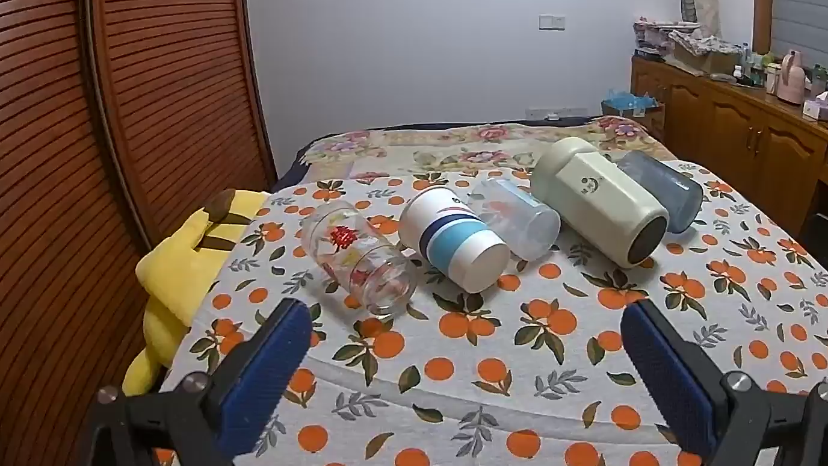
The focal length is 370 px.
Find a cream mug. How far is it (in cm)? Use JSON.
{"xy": [597, 202], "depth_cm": 32.0}
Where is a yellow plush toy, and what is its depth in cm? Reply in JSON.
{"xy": [176, 277], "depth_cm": 39.9}
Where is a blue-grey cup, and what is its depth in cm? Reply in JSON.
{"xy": [664, 187], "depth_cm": 36.3}
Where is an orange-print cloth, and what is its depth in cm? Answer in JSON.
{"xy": [471, 398], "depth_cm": 21.7}
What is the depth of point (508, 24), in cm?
202.8
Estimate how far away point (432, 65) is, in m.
2.09
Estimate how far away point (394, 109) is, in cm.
218.0
